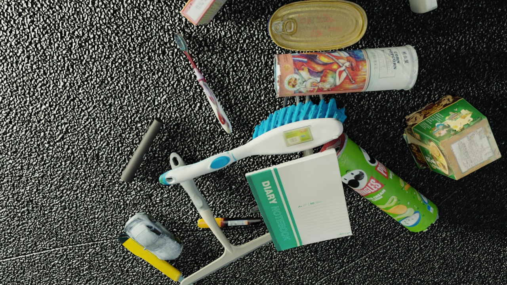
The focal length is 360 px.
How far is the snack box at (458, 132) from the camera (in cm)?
61.1
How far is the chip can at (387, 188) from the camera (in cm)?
65.4
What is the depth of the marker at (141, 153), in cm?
63.8
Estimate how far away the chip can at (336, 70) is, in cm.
58.1
